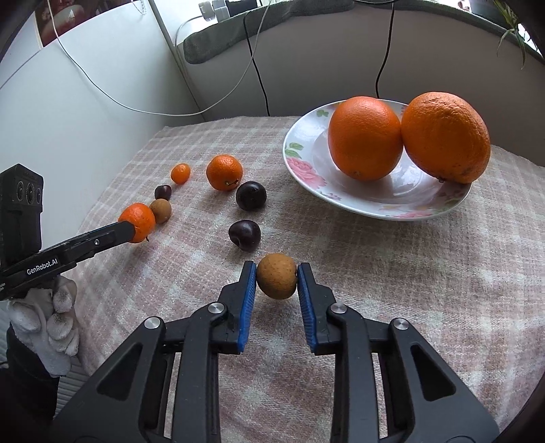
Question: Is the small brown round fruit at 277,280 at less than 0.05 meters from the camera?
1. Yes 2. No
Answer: 2. No

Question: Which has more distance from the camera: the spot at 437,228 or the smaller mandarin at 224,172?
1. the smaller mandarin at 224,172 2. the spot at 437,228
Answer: 1. the smaller mandarin at 224,172

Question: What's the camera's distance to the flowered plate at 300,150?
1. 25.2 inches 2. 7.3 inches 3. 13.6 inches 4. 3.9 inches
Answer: 2. 7.3 inches

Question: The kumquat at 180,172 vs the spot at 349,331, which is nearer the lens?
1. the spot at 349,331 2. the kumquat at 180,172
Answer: 1. the spot at 349,331

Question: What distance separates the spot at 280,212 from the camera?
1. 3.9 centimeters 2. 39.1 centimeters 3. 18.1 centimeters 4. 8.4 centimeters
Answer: 3. 18.1 centimeters

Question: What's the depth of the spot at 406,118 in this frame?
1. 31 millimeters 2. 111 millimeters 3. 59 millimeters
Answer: 2. 111 millimeters

